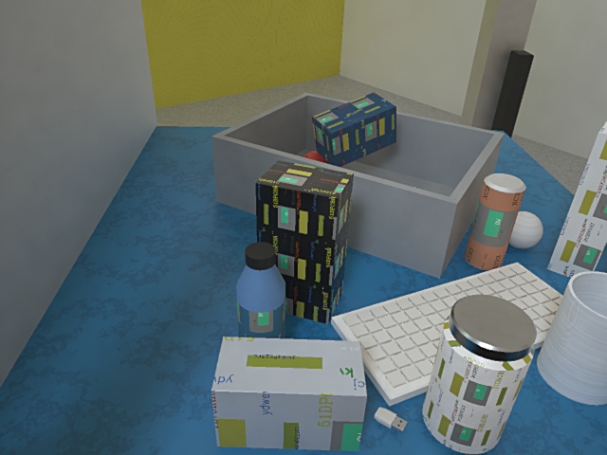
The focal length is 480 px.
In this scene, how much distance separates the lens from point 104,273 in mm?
659

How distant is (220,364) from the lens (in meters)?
0.428

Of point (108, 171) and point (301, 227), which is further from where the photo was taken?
point (108, 171)

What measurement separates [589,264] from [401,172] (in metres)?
0.387

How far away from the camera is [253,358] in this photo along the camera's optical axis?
0.435 m

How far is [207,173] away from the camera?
0.930 metres

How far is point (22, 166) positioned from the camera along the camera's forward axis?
53.7cm

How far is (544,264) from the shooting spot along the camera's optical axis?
709 millimetres

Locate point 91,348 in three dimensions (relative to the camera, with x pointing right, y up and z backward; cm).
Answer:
(-24.0, -13.7, -54.3)

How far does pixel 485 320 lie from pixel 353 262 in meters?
0.310

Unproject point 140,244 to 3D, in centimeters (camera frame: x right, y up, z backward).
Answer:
(-24.5, -2.5, -72.1)

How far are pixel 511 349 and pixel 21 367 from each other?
49.2cm

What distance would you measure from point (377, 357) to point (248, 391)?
173 millimetres

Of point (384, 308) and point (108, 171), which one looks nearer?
point (384, 308)

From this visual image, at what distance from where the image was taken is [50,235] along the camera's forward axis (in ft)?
1.984

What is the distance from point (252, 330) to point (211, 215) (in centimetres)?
34.5

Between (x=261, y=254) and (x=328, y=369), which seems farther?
(x=261, y=254)

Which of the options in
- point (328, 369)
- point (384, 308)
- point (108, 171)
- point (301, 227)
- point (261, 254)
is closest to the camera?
point (328, 369)

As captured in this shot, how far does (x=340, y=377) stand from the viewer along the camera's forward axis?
1.376 feet

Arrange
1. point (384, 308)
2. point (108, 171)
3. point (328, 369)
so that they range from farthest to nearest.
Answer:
point (108, 171)
point (384, 308)
point (328, 369)

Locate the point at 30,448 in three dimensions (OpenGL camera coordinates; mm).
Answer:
(-249, -203, -439)

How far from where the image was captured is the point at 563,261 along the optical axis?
2.227 feet

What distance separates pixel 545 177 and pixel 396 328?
593 mm
